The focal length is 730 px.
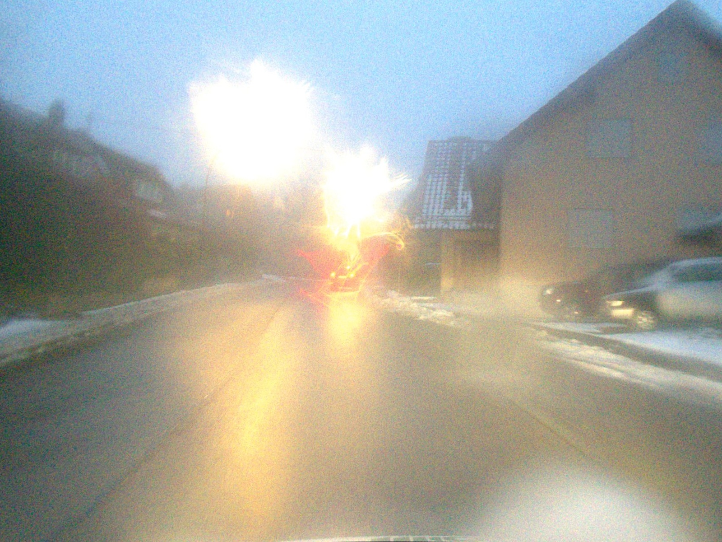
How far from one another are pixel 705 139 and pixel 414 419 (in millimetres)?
18539

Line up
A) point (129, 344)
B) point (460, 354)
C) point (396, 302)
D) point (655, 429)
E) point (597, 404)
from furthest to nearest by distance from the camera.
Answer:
point (396, 302)
point (129, 344)
point (460, 354)
point (597, 404)
point (655, 429)

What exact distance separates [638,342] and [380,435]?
9455 millimetres

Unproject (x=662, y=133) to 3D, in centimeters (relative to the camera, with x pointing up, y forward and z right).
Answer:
(401, 2194, 924)

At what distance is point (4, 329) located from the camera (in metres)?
15.8

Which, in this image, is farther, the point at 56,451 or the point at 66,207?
the point at 66,207

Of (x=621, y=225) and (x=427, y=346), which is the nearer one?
(x=427, y=346)

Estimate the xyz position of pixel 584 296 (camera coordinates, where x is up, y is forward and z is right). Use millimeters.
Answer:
(-678, 20037, 6223)

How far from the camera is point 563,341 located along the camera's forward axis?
48.6 feet

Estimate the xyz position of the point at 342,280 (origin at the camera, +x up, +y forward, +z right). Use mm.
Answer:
(-587, 48913, -1211)

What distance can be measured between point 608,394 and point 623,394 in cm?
22

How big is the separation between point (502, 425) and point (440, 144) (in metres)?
29.7

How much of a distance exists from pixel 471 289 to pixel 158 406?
23.7m

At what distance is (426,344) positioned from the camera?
50.6ft

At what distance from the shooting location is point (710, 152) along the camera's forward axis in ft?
72.8

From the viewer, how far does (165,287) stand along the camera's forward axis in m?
31.7

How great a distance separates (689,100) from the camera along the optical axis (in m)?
22.3

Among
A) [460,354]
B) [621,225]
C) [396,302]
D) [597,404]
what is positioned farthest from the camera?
[396,302]

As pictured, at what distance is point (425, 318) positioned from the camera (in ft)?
75.5

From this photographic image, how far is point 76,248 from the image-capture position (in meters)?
19.0

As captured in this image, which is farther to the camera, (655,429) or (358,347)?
(358,347)

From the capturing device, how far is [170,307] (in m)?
24.6

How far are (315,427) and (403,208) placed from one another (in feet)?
131
